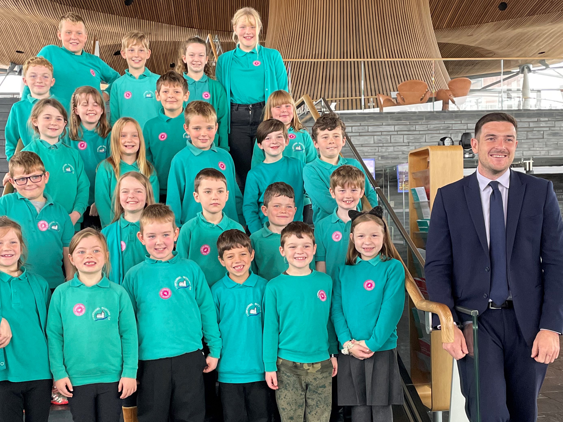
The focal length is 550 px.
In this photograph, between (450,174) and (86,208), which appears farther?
(86,208)

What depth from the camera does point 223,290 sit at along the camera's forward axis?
9.68 feet

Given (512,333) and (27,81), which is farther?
(27,81)

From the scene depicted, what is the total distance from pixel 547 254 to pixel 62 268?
8.72 feet

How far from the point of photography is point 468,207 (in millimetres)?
2400

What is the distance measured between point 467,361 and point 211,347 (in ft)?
4.13

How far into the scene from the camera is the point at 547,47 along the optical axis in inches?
813

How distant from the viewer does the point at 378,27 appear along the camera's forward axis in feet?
39.5

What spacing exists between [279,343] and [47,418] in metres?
1.21

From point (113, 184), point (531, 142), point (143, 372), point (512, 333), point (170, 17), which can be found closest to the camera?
point (512, 333)

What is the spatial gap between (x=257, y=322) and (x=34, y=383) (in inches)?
44.5

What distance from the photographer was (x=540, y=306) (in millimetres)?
2308

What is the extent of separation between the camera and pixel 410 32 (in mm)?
12238

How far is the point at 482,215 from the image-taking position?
239 centimetres

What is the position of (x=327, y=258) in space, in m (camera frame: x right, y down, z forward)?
(0.28, 0.29, 3.37)

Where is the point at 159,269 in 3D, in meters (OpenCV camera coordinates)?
(-0.64, 0.30, 2.88)

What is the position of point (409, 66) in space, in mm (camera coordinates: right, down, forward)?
(2654, -3003, 11511)

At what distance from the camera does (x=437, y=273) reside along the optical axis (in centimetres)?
242

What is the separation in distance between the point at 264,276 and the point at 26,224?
1.41m

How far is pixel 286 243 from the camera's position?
116 inches

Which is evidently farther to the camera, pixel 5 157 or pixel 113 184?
pixel 5 157

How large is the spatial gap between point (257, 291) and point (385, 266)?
2.29 feet

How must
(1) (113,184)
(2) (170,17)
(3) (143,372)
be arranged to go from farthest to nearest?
(2) (170,17), (1) (113,184), (3) (143,372)
